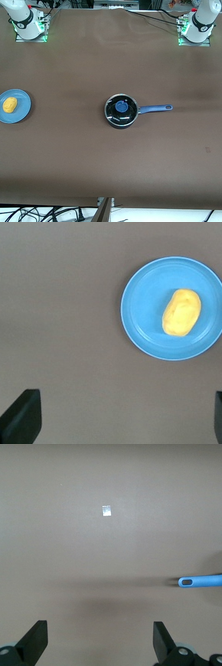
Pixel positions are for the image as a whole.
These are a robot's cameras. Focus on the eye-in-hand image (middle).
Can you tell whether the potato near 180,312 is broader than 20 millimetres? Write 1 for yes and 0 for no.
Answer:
1
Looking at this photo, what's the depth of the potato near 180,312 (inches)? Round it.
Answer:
21 inches
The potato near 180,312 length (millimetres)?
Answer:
88 millimetres
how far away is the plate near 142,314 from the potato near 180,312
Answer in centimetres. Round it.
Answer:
8 centimetres
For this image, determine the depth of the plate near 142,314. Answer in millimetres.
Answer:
567 millimetres
